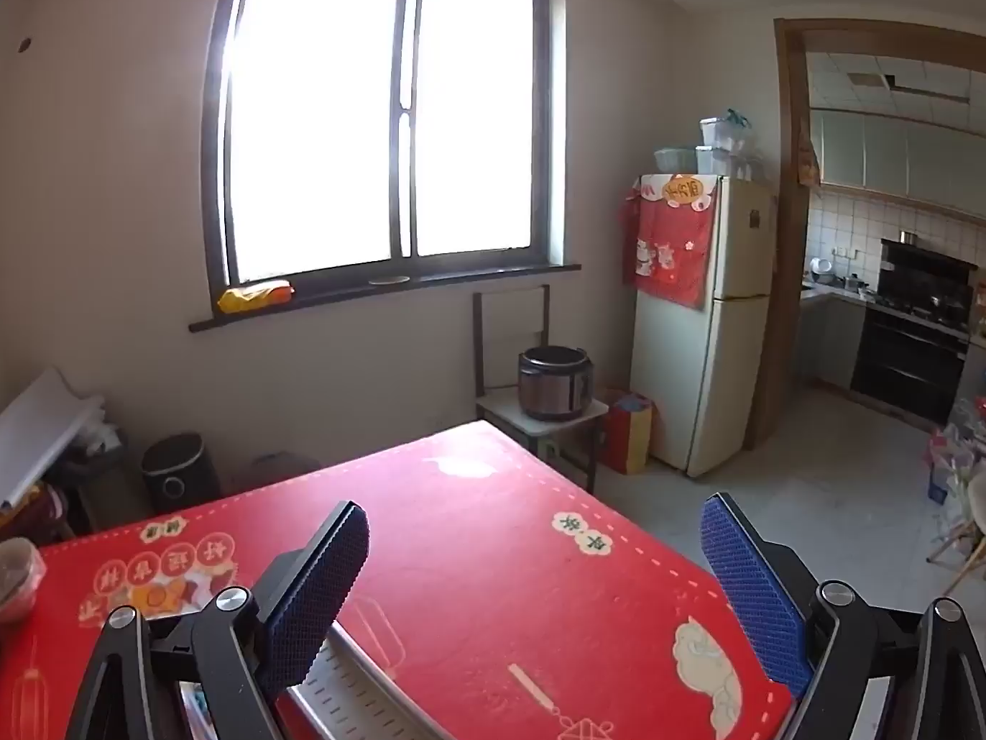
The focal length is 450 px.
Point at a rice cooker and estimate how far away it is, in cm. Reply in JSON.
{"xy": [555, 375], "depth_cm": 152.4}
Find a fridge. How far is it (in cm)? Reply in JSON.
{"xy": [695, 356], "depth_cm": 181.5}
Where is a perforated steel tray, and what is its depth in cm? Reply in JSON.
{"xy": [371, 726], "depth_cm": 33.0}
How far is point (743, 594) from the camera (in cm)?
9.2
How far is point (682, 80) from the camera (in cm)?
187.4
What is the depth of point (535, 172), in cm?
182.5
